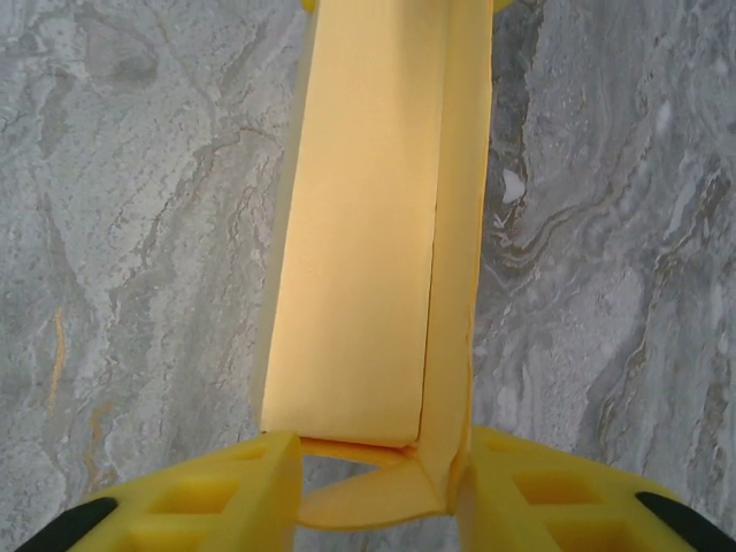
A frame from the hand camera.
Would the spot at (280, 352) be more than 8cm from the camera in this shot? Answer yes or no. Yes
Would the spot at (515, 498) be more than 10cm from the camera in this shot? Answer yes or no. No
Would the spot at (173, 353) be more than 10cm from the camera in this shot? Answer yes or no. Yes
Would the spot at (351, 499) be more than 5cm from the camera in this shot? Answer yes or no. Yes
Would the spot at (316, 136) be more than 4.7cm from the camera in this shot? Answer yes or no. Yes
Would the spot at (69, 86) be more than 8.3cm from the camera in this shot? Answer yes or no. Yes
